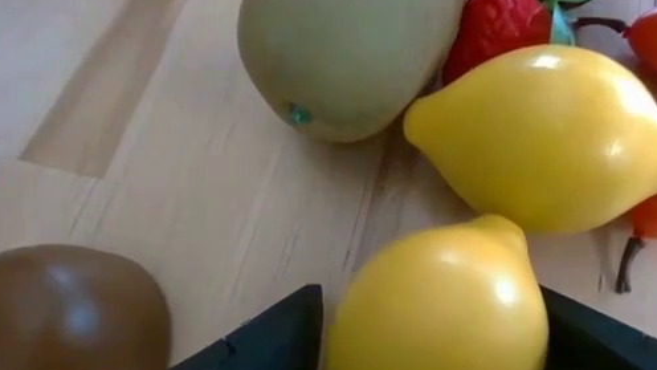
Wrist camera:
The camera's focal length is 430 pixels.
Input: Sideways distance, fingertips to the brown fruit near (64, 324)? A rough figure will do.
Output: 0.08 m left
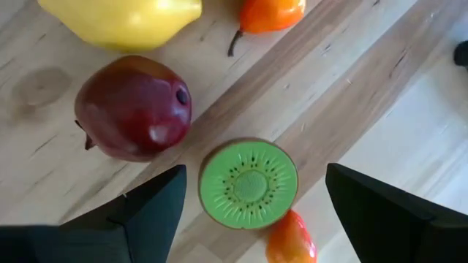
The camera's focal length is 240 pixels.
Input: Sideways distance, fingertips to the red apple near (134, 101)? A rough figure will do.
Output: 0.05 m left
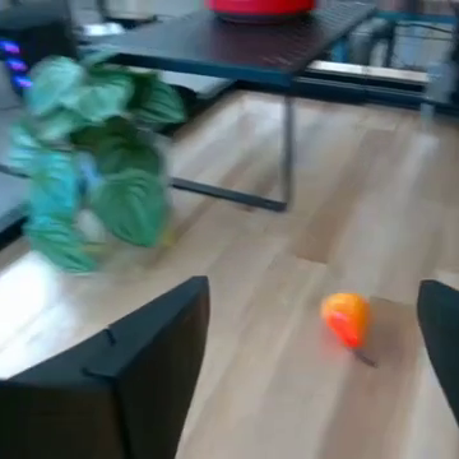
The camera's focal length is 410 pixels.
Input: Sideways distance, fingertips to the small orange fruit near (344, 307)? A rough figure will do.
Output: 0.03 m right
